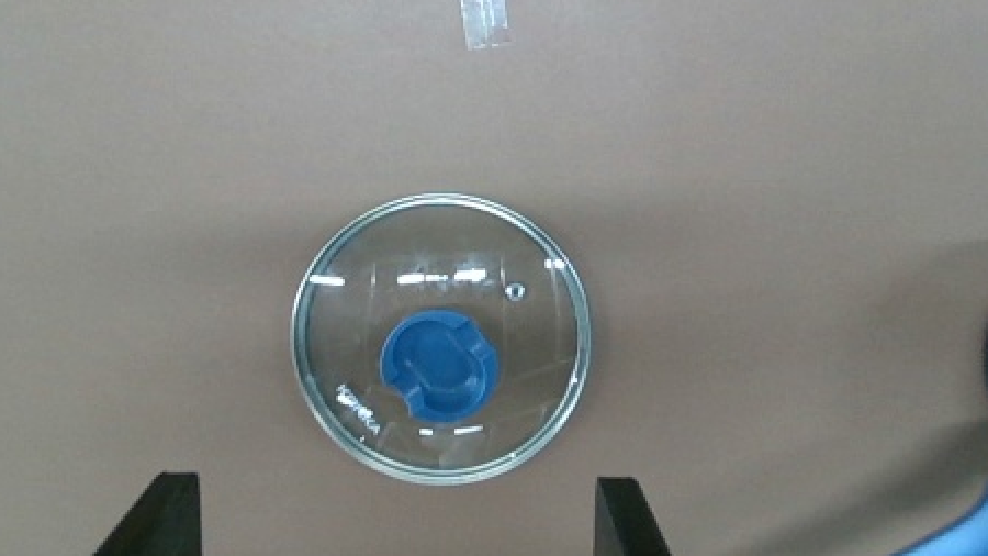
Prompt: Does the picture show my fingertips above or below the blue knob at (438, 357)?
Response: In the picture, the fingertips are below the blue knob at (438, 357).

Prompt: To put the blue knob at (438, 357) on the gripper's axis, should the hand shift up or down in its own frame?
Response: Shift down.

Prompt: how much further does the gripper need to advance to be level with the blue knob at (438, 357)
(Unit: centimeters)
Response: Looks like 27.3 centimeters.

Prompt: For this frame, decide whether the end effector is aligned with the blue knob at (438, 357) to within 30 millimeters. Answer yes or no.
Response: No

